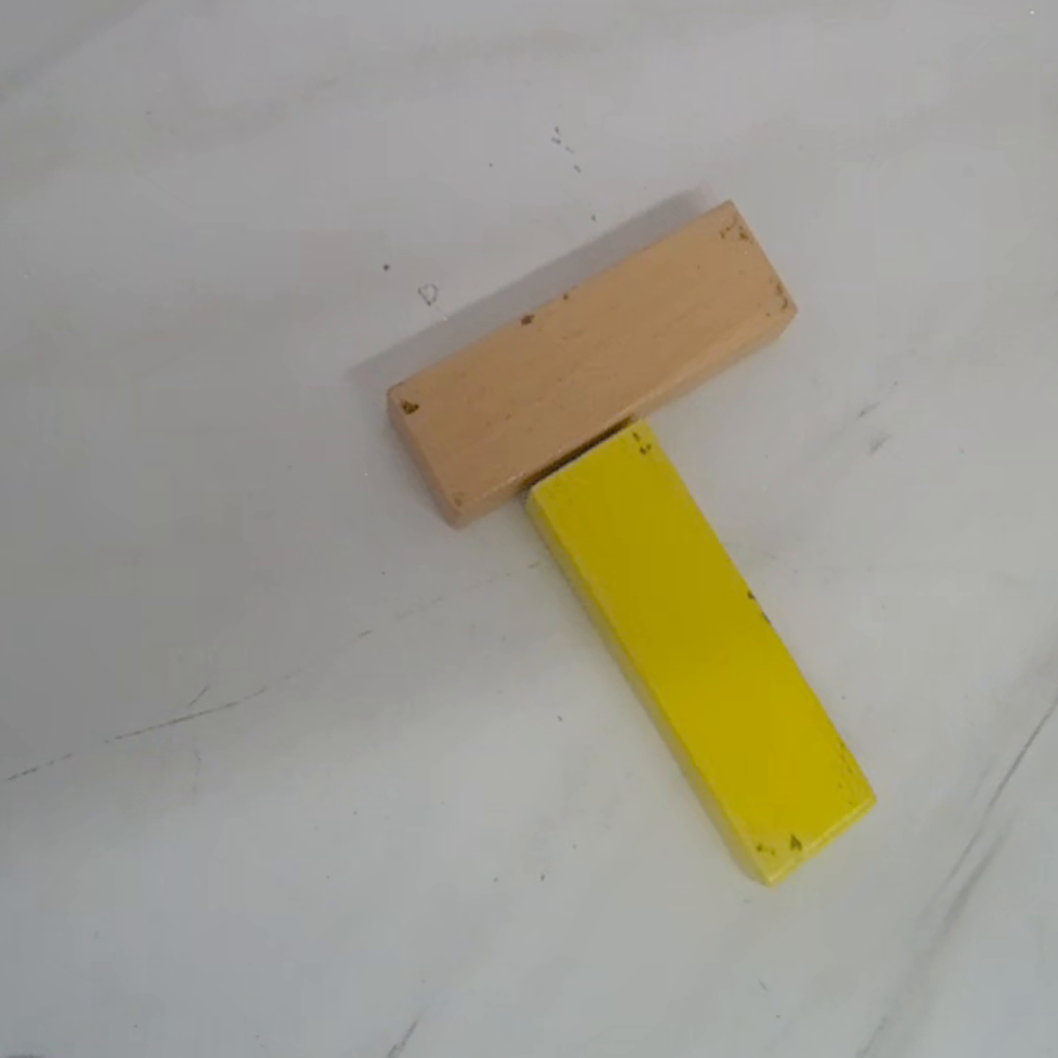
The beige plank located at column 588, row 364 length? I need it in millimeters. Answer: 89
Estimate, in the real 3D scene, the distance from the yellow plank located at column 700, row 655 to the beige plank located at column 588, row 364. I need it in millimeters. Answer: 62
Determine whether the beige plank located at column 588, row 364 is wider than 13 millimetres. Write 1 for yes and 0 for no. Answer: 1
open gripper how much for the yellow plank located at column 700, row 655? I need it in millimeters. Answer: 30
how long is the yellow plank located at column 700, row 655 actually, not in the image
I need it in millimeters. Answer: 89
How far is the beige plank located at column 588, row 364 from where the picture was taken? I need it in millimeters. Answer: 236
